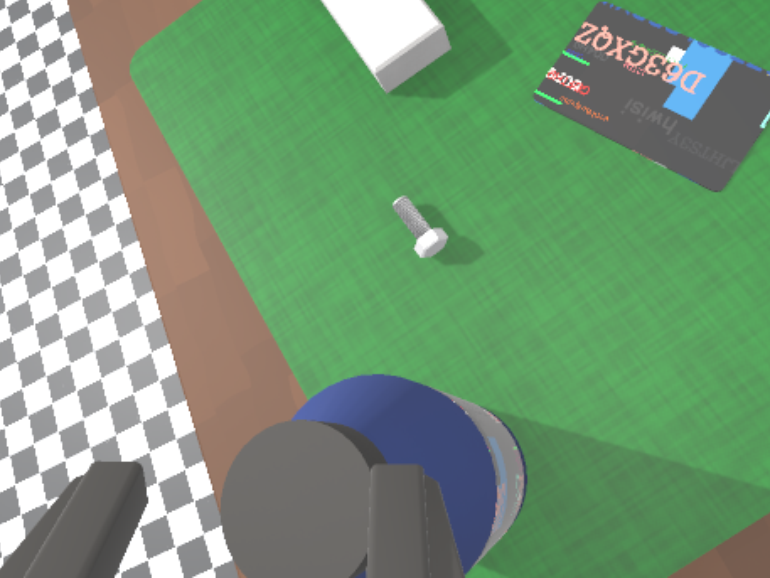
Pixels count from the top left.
Relative to the end effector, the bolt at (420,228) falls on the right.
To line the gripper up with the bottle at (326,477), it needs to move 0.2 in right.
Lining up the fingers on the block at (369,2) means moving them 0.3 in right and 1.7 in up.
The bottle at (326,477) lies at roughly 4.8 in from the camera.
